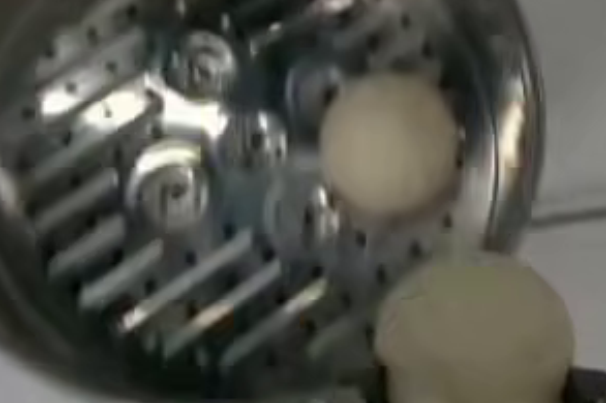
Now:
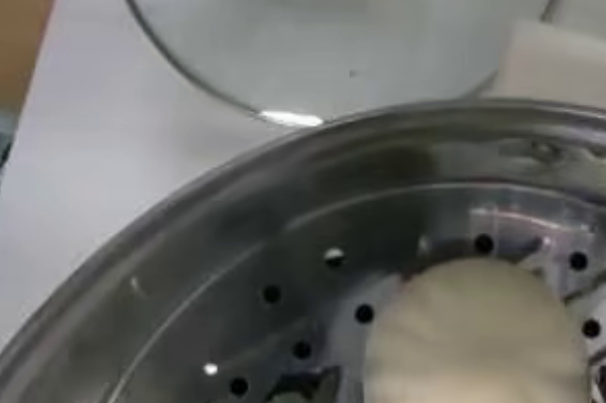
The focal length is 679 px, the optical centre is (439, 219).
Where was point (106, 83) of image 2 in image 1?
out of view
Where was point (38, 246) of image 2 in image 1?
out of view
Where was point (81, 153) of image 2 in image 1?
out of view
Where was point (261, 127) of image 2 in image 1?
out of view
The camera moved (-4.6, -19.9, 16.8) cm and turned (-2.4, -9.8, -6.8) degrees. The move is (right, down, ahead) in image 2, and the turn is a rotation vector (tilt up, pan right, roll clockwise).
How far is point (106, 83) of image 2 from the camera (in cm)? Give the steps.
In image 1: out of view, so can't triangulate
Depth ~ 40.7 cm
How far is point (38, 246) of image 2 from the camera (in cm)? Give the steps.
In image 1: out of view, so can't triangulate
Depth ~ 39.0 cm
